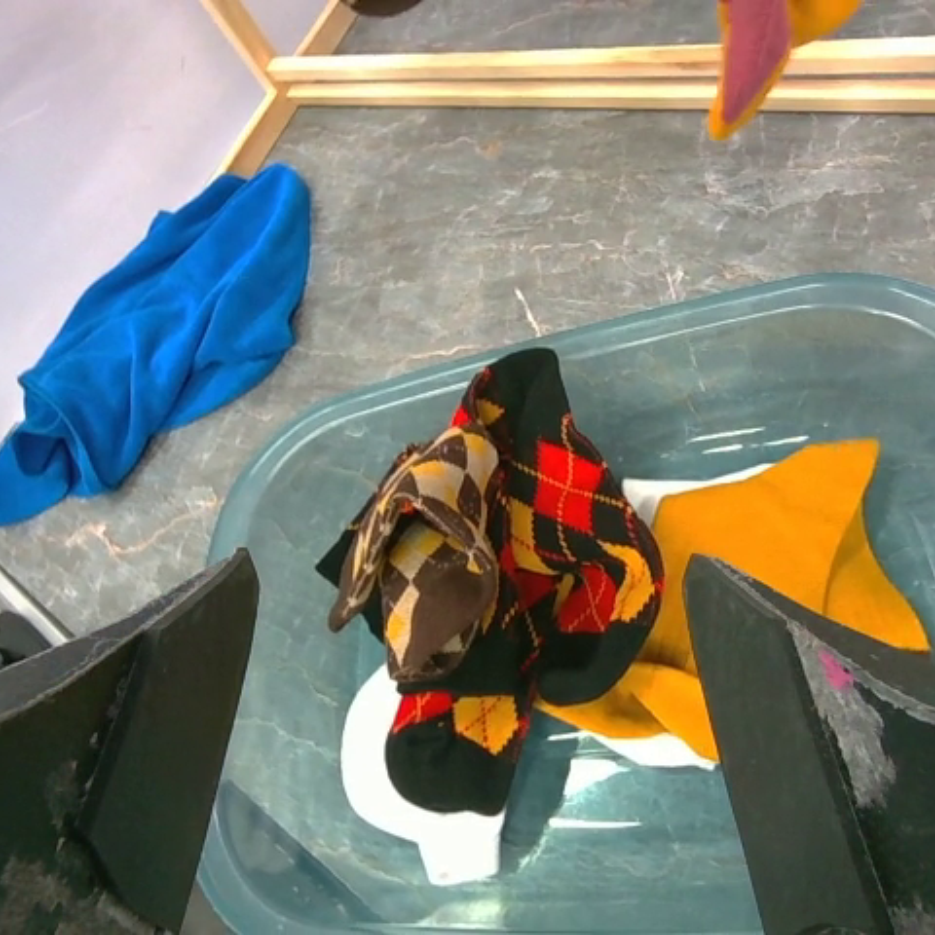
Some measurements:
Q1. If columns are counted from the image's left edge, is the black-red-yellow argyle sock at (x=581, y=526)'s column number minus the brown argyle sock at (x=425, y=556)'s negative or positive?
A1. Positive

Q2. If this photo were rotated 180 degrees, which side of the black-red-yellow argyle sock at (x=581, y=526) would the brown argyle sock at (x=425, y=556) be on: left or right?
A2. Right

